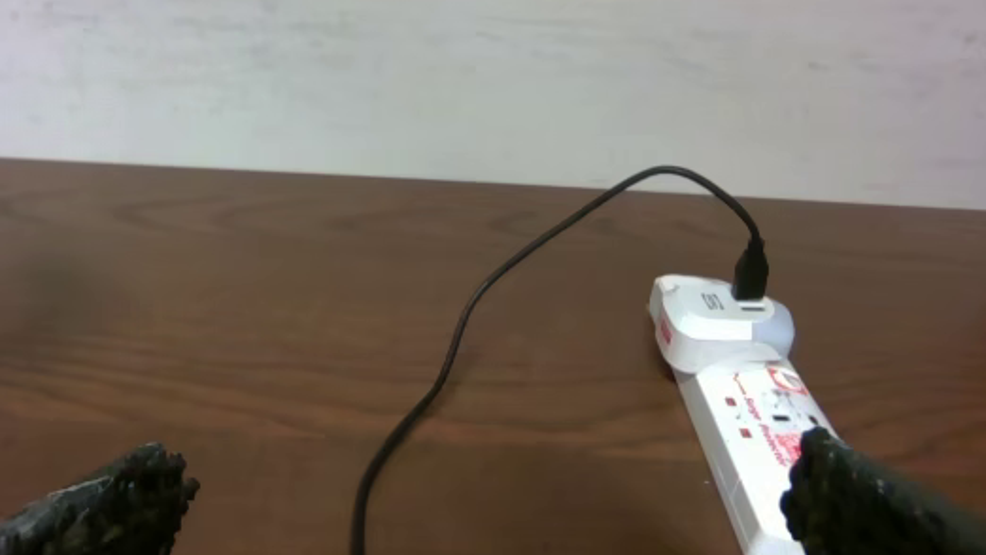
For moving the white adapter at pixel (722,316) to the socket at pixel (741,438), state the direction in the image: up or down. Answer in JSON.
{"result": "down"}

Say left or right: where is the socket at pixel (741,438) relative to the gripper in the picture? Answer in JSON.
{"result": "right"}

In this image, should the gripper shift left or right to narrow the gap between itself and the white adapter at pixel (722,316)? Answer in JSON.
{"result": "right"}

